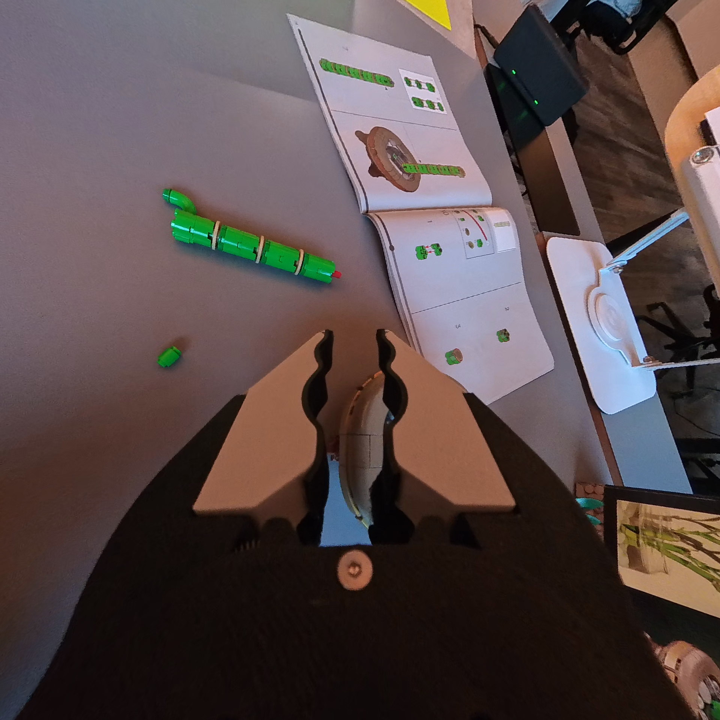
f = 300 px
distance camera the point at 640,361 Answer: Around 40.5 centimeters
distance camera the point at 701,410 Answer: Around 220.9 centimeters
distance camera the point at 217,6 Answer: Around 23.7 centimeters
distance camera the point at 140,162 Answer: Around 18.6 centimeters
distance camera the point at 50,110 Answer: Around 17.0 centimeters
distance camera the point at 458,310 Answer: Around 27.9 centimeters
